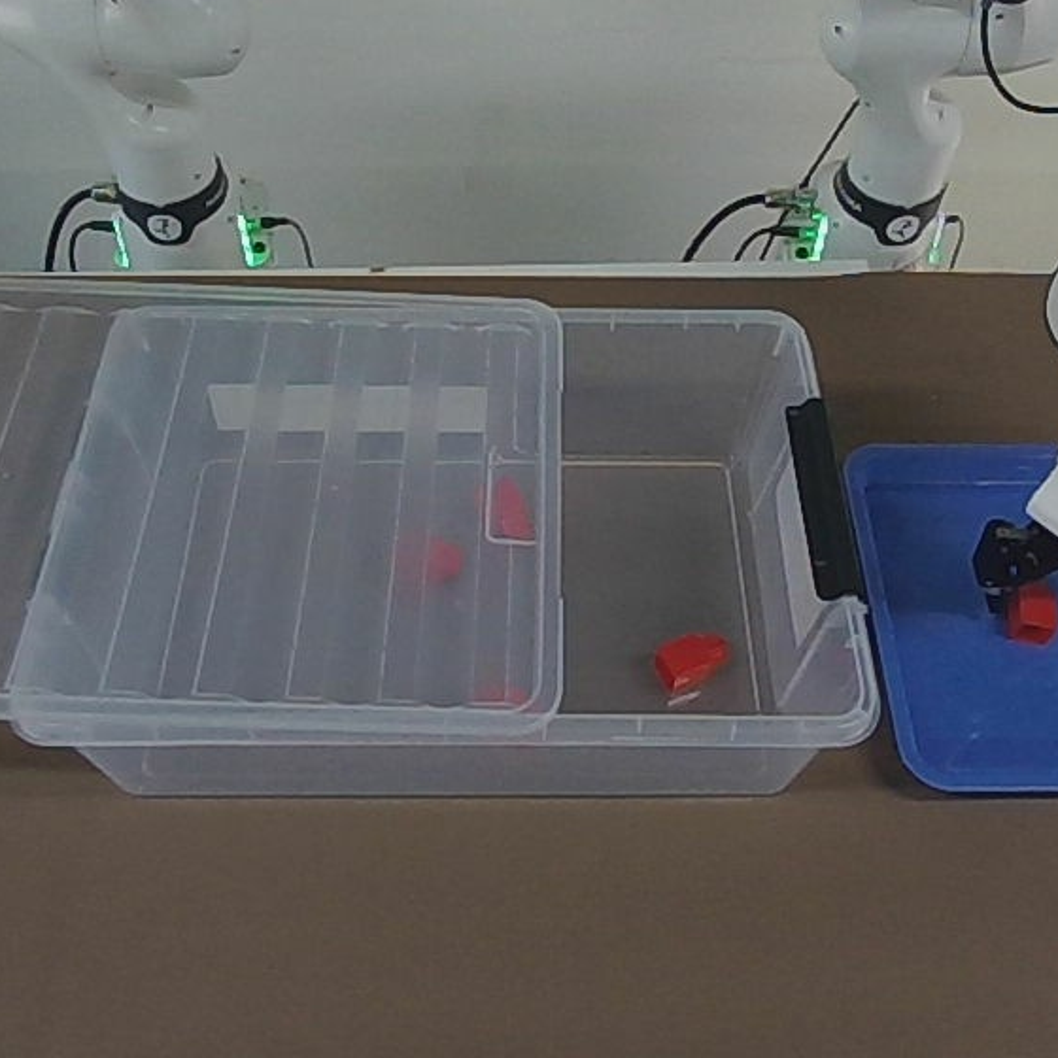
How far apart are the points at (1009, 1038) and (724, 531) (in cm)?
45.5
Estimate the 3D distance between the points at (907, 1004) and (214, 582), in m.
0.58
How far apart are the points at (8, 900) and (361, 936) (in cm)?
26.4
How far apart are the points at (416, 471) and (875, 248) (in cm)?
71.7
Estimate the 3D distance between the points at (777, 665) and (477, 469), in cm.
31.2
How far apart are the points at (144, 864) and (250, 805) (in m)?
0.09
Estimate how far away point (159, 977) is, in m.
0.83
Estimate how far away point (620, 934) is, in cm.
85.2
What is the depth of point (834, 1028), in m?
0.81
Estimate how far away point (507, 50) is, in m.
1.73
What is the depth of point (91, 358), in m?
0.93
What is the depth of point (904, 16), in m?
1.11
